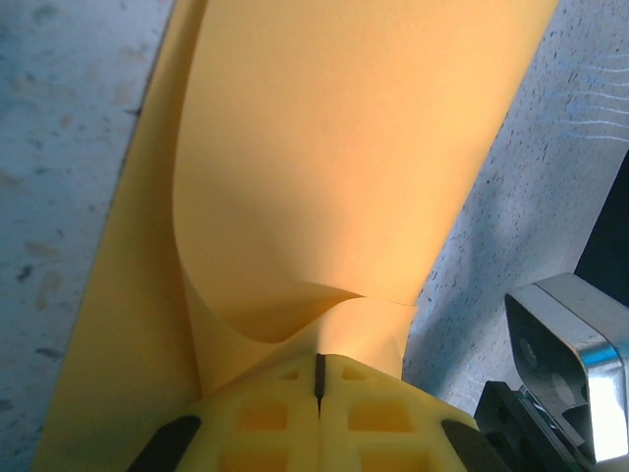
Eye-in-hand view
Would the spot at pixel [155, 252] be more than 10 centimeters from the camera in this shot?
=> No
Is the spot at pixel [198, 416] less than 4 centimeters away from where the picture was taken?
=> No
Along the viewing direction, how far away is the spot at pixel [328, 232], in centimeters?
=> 8 centimeters or so.
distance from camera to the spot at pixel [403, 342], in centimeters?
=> Looks like 13 centimeters.
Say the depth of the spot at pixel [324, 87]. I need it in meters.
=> About 0.07 meters from the camera.
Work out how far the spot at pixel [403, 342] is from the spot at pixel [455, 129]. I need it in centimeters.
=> I get 7 centimeters.
